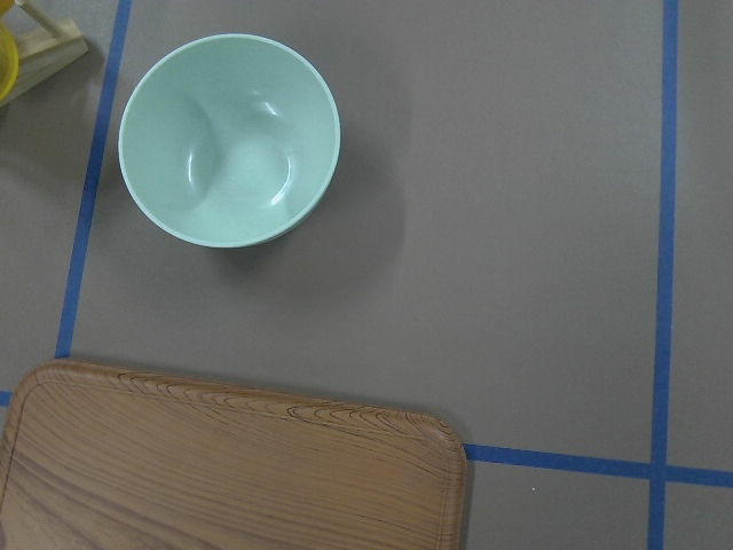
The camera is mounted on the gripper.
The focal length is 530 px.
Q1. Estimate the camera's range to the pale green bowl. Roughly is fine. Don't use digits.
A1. three hundred seventy-two millimetres

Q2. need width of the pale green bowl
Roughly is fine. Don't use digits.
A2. one hundred thirty-five millimetres

